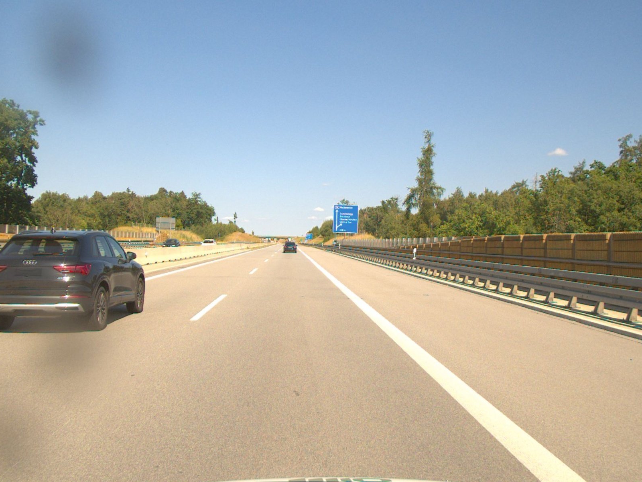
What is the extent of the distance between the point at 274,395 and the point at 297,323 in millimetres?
5570

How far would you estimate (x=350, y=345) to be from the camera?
9.47 metres

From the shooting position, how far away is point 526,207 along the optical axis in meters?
77.1

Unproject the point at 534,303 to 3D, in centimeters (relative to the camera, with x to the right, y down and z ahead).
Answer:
(523, 145, 1603)

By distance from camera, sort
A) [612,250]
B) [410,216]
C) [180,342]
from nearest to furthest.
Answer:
[180,342]
[612,250]
[410,216]

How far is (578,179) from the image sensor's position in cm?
7363

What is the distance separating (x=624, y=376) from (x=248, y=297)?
11027 mm

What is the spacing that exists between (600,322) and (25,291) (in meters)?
10.1

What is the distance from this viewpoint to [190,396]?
6.26 m

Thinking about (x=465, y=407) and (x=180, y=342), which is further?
(x=180, y=342)

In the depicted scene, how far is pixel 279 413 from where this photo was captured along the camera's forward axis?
581cm

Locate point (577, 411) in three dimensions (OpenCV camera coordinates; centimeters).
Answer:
(232, 147, 594)

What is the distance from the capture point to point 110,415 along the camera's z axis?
5558mm

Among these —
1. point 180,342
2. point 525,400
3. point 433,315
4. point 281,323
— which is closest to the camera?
point 525,400

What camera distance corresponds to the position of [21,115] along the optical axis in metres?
57.9

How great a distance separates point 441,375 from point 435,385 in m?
0.55

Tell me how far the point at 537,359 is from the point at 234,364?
13.0 feet

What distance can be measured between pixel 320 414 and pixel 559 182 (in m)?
76.0

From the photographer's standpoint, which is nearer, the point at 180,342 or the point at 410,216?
the point at 180,342

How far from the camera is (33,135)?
5793 cm

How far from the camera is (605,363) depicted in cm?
844

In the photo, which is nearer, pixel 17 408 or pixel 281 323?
pixel 17 408

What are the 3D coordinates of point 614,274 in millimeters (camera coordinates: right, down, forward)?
(6063, 666, 13532)
